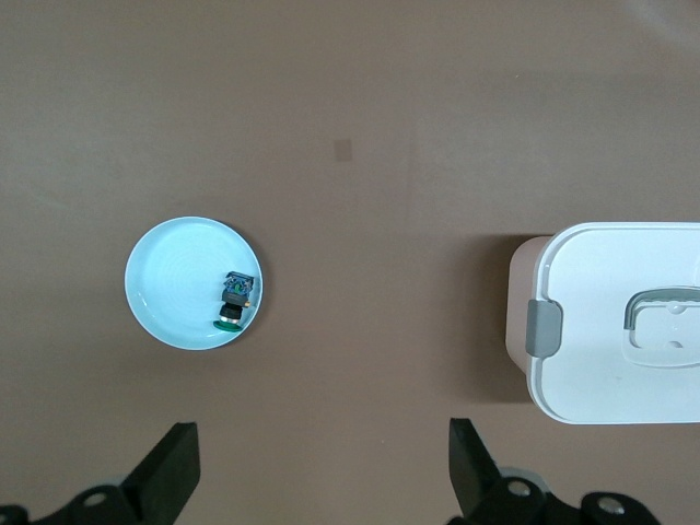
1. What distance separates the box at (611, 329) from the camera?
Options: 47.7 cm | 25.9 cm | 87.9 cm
47.7 cm
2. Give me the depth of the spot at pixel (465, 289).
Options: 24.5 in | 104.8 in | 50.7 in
24.5 in
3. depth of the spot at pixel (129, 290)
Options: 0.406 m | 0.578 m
0.578 m
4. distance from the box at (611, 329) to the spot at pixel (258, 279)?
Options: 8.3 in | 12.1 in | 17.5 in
17.5 in
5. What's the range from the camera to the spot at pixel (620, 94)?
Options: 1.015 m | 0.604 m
0.604 m
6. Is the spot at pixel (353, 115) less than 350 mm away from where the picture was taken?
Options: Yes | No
No
